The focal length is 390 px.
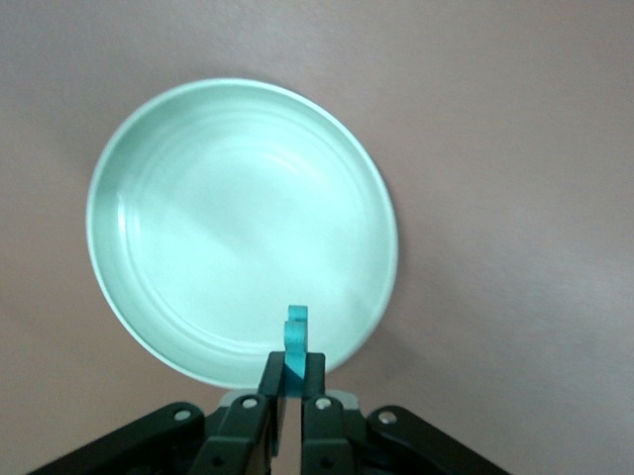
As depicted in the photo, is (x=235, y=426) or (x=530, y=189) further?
(x=530, y=189)

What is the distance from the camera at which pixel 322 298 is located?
0.26m

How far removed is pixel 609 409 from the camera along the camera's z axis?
27.0 cm

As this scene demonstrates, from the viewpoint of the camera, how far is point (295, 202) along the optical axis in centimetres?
25.3

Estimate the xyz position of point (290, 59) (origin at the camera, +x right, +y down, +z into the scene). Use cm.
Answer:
(-1.8, -11.4, 24.0)

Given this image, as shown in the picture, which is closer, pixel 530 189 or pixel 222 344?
pixel 530 189

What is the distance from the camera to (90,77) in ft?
0.84

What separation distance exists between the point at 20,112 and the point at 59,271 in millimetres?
116

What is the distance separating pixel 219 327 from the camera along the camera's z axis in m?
0.28

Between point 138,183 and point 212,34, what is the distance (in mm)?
108

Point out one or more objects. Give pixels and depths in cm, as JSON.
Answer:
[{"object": "pale mint green plate", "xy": [238, 228], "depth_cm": 26.1}, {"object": "small teal letter", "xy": [296, 336], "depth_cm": 14.6}]

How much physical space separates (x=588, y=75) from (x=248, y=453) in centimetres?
26.7

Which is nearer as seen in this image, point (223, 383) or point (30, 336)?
point (223, 383)

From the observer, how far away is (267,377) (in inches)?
5.44

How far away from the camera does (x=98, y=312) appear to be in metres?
0.29

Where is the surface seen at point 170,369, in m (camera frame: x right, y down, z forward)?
(-0.117, 0.100, 0.299)

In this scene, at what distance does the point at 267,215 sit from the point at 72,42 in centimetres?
17.2

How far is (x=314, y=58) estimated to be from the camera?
238 millimetres
